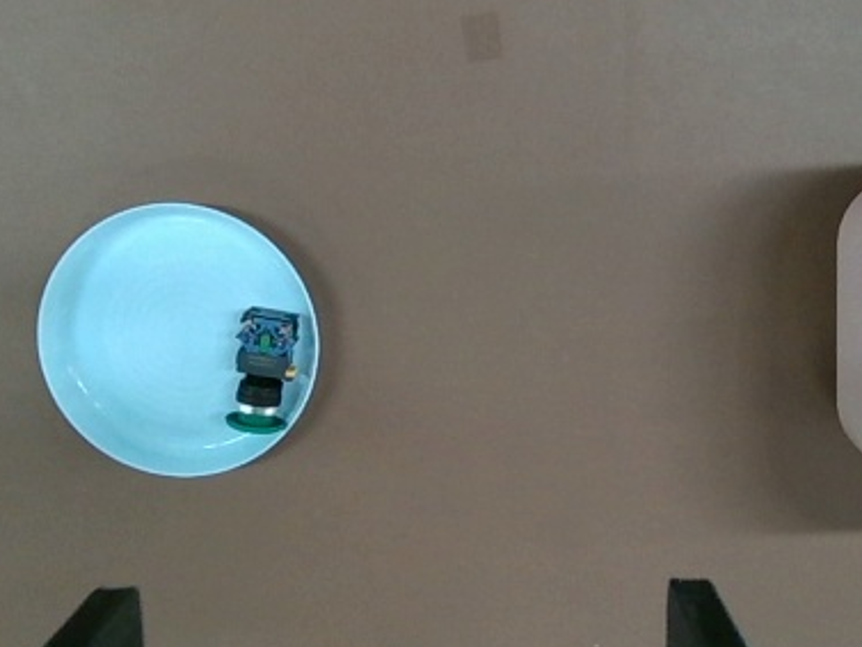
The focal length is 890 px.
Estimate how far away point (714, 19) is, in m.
0.571
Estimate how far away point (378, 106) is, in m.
0.578
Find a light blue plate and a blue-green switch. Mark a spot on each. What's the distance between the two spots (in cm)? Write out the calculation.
Light blue plate: at (129, 346), depth ≈ 60.0 cm
Blue-green switch: at (266, 369), depth ≈ 57.2 cm
Offset across the image ≈ 10.0 cm
Depth offset = 60.0 - 57.2 = 2.8 cm
Total distance = √(offset across the image² + depth offset²) = √(10.0² + 2.8²) = 10.4 cm
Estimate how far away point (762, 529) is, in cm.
62.2
